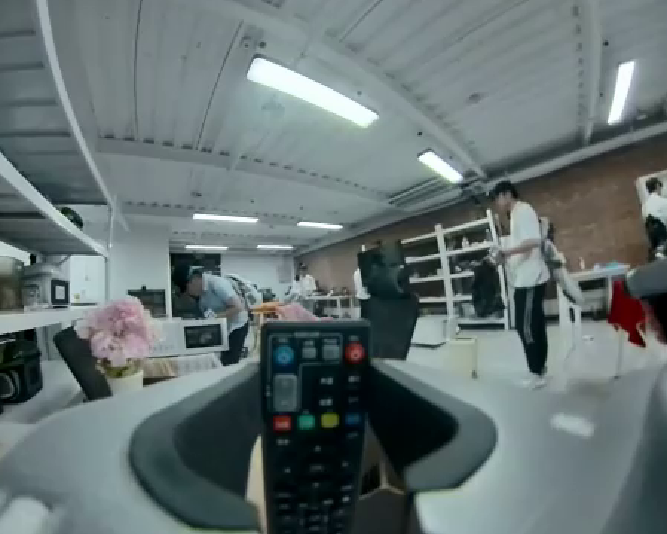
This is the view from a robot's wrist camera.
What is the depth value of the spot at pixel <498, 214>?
3.77 metres.
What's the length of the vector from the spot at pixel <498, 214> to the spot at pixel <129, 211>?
6.93 metres.
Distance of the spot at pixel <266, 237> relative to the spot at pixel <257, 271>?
0.87 metres.
